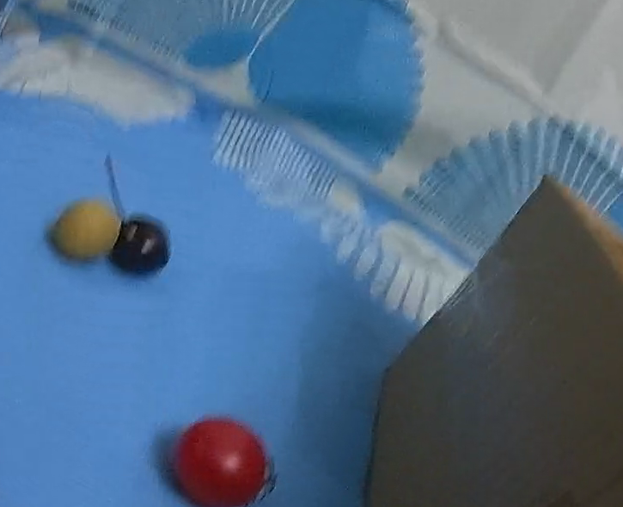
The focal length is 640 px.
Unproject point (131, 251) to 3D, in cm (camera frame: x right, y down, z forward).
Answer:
(-7.8, -0.2, 27.2)

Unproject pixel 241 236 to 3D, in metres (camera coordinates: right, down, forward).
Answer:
(-0.038, -0.010, 0.354)

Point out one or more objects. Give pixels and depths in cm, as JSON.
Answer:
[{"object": "cardboard box", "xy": [588, 435], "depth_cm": 14.8}, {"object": "beige ball", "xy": [85, 231], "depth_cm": 26.0}, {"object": "red tomato", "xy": [220, 463], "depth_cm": 19.3}, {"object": "dark cherry", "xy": [141, 246], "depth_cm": 27.3}]

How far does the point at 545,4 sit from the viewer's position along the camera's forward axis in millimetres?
473

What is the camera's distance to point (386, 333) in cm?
35.9

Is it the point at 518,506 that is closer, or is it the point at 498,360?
the point at 518,506

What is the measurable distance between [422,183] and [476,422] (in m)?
0.32

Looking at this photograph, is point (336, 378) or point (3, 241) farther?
point (336, 378)

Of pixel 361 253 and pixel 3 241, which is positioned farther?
pixel 361 253

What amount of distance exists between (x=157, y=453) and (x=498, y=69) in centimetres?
40.5

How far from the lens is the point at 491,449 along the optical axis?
0.19 metres

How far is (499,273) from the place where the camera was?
266mm

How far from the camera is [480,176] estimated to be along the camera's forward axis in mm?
501

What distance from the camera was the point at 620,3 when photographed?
472 millimetres

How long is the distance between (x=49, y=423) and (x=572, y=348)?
0.17 metres

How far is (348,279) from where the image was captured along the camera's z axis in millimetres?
382

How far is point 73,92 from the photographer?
41.7cm

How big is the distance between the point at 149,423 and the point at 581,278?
6.17 inches
